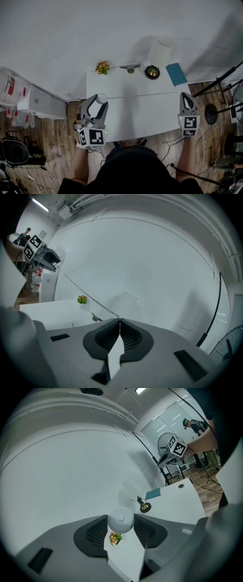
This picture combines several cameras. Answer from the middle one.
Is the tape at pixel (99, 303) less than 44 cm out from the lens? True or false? False.
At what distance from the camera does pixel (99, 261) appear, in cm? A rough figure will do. Maybe 58 cm.
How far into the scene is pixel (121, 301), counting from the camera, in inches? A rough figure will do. That's 14 in.
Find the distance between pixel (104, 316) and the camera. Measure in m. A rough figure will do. I'd say 0.54 m.
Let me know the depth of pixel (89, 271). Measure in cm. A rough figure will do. Somewhere near 60 cm.
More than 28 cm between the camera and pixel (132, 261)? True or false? True.
